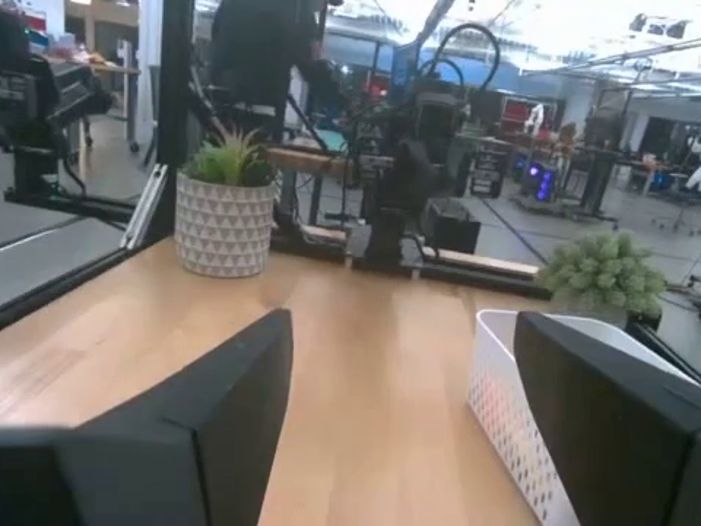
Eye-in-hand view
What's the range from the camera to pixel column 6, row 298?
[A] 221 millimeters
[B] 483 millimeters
B
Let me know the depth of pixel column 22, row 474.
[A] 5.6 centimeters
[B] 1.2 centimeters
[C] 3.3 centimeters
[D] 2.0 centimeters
C
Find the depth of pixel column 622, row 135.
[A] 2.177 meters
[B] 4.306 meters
B
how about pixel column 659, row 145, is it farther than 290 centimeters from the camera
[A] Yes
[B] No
A
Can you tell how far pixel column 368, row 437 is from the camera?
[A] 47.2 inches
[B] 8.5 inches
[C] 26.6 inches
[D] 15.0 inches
D
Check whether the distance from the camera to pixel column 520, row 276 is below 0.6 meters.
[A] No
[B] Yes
A
